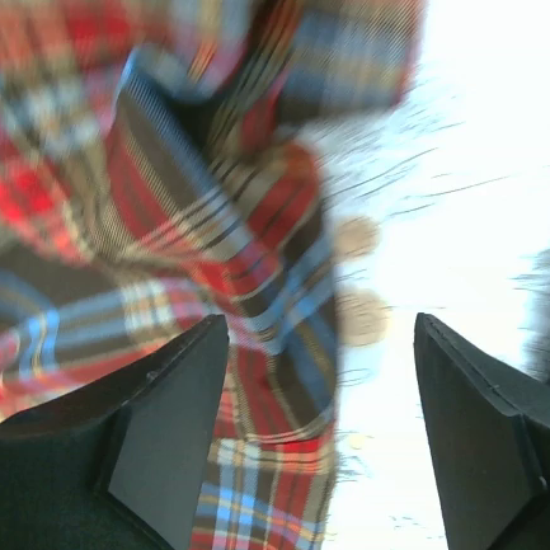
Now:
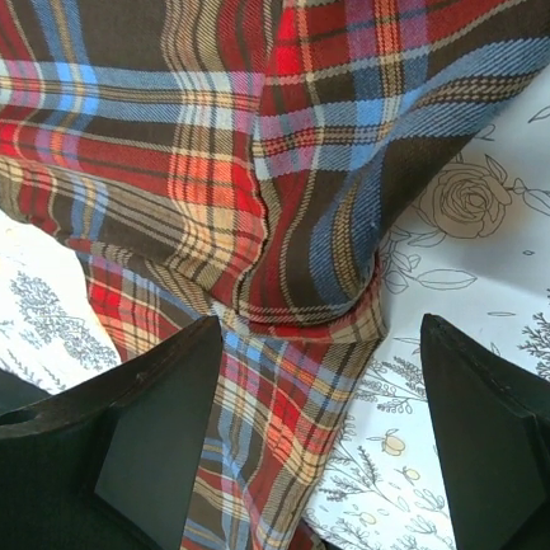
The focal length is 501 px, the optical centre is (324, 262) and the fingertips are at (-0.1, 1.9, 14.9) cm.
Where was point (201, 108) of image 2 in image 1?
[143, 312]
